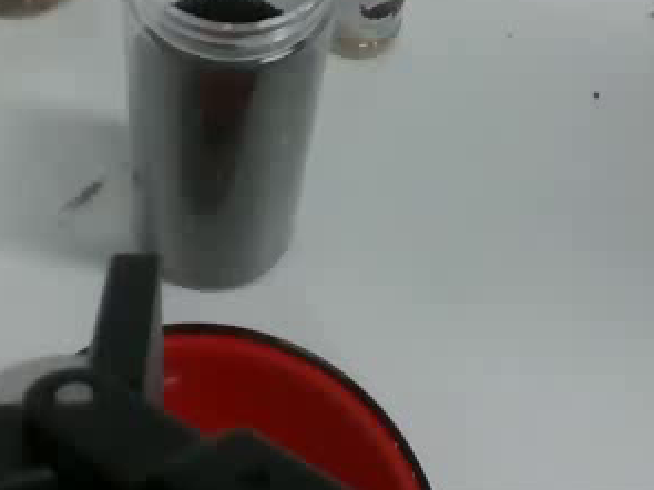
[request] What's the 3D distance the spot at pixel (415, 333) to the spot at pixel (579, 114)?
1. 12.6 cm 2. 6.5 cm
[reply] 1.
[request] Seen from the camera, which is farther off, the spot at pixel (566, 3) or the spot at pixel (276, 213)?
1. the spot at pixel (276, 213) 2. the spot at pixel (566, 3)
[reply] 2.
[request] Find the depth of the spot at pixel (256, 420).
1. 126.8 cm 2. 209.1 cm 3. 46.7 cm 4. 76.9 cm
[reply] 3.
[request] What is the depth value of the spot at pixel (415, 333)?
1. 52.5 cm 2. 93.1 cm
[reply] 1.
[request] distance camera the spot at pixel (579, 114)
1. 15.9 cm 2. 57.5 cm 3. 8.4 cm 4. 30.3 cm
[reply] 2.
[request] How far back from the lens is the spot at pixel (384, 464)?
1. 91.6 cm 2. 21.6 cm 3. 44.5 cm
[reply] 3.
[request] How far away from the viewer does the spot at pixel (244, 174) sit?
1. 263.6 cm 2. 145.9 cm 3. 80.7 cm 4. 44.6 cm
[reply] 4.
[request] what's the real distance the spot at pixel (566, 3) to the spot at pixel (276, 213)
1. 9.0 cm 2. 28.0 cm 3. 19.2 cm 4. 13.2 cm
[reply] 3.
